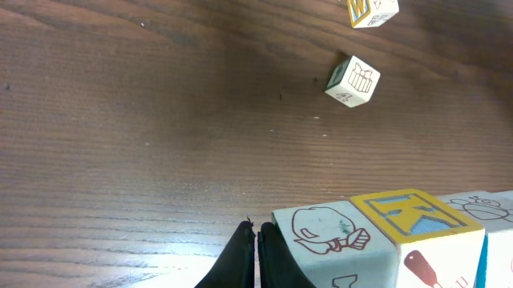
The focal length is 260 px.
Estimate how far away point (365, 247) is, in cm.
7.9
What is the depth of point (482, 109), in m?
0.285
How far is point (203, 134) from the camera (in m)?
0.211
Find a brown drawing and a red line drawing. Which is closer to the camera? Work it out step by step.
Brown drawing: pixel (326, 232), depth: about 8.6 cm
Red line drawing: pixel (358, 80), depth: about 21.6 cm
Depths: 8.6 < 21.6
Closer: brown drawing
